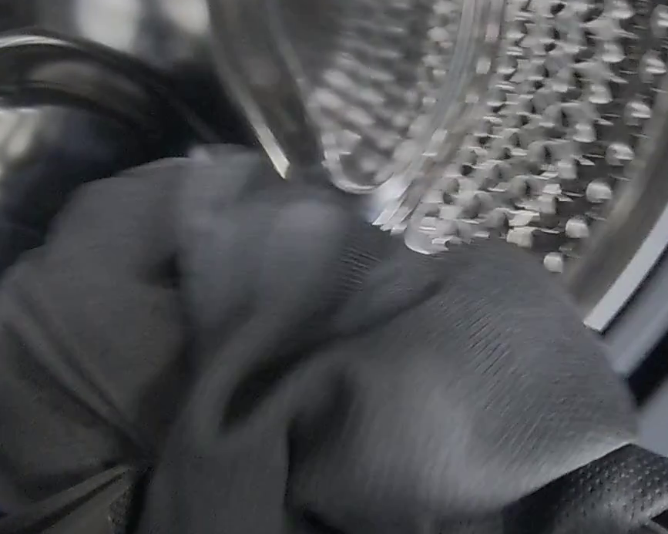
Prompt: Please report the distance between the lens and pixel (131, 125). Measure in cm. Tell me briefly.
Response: Roughly 22.9 cm from the viewpoint.

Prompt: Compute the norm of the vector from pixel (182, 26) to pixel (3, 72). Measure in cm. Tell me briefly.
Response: They're about 10.9 cm apart.

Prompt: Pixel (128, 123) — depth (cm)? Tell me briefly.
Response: Somewhere near 22.7 cm.

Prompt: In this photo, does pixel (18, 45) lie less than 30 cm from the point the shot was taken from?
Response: Yes

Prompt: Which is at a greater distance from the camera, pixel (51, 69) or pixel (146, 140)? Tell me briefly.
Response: Pixel (146, 140), I'd say.

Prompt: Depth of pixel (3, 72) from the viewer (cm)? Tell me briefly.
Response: Maybe 17.6 cm.

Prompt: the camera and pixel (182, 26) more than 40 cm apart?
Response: No

